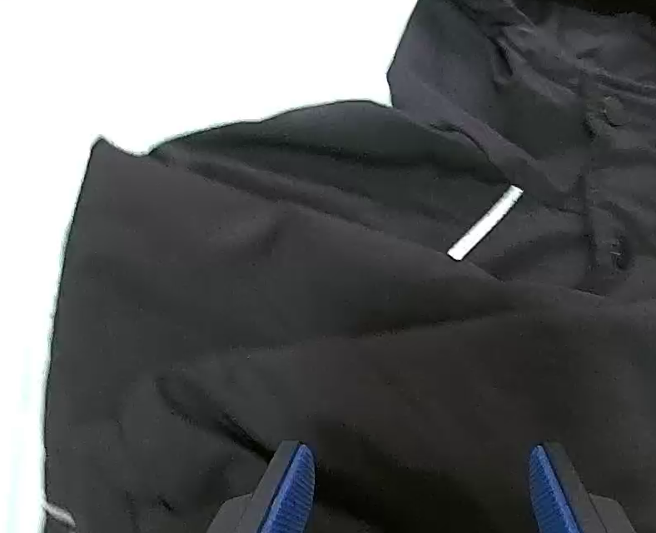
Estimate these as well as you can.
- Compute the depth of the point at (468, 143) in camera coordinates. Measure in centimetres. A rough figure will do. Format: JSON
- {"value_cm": 20}
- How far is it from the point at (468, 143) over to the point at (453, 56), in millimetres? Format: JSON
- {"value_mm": 57}
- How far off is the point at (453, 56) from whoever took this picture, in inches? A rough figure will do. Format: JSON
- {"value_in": 9}
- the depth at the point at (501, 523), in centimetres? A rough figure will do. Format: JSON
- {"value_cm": 14}
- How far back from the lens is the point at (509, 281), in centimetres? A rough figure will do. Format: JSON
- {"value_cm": 18}
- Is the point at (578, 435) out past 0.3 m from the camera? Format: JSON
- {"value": false}
